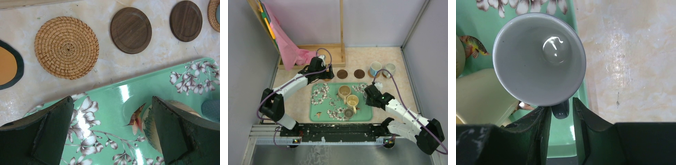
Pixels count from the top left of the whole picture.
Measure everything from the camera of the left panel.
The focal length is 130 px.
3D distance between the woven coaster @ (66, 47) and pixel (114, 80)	107 millimeters
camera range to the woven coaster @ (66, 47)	232 millimeters
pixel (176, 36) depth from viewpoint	299 millimeters
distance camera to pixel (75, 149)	255 millimeters
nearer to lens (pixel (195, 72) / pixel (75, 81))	pixel (75, 81)
